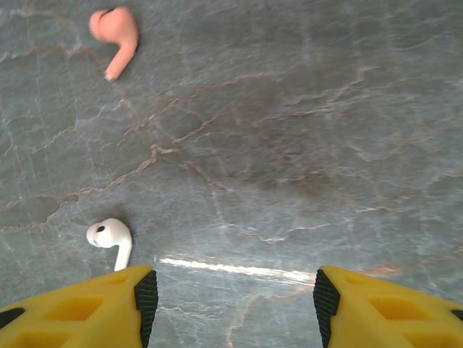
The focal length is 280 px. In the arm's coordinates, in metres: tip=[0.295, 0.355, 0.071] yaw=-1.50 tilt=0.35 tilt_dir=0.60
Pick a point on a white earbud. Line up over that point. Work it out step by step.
White earbud: at (111, 238)
Going straight down, the gripper lands at: (254, 225)
Gap right in the picture: about -0.073 m
Gap up in the picture: about -0.007 m
Picture right, in the arm's axes = (cos(yaw), sin(yaw)) = (cos(-1.50), sin(-1.50)) = (0.071, -0.997)
Picture up, in the arm's axes = (-sin(yaw), cos(yaw)) = (0.997, 0.071)
Move = gap right * picture right + gap up * picture up = -0.073 * (0.071, -0.997) + (-0.007) * (0.997, 0.071) = (-0.012, 0.072) m
New position = tip + move = (0.295, 0.355) + (-0.012, 0.072) = (0.283, 0.427) m
Length of the move = sqrt((-0.012)^2 + 0.072^2) = 0.073 m
Lined up already (within 0.02 m)? 0.073 >= 0.02, so no
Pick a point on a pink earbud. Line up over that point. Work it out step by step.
Pink earbud: at (116, 29)
Going straight down, the gripper lands at: (254, 225)
Gap right in the picture: about -0.064 m
Gap up in the picture: about 0.094 m
Picture right, in the arm's axes = (cos(yaw), sin(yaw)) = (cos(-1.50), sin(-1.50)) = (0.071, -0.997)
Picture up, in the arm's axes = (-sin(yaw), cos(yaw)) = (0.997, 0.071)
Move = gap right * picture right + gap up * picture up = -0.064 * (0.071, -0.997) + 0.094 * (0.997, 0.071) = (0.089, 0.070) m
New position = tip + move = (0.295, 0.355) + (0.089, 0.070) = (0.384, 0.425) m
Length of the move = sqrt(0.089^2 + 0.070^2) = 0.113 m
Lined up already (within 0.02 m)? 0.113 >= 0.02, so no
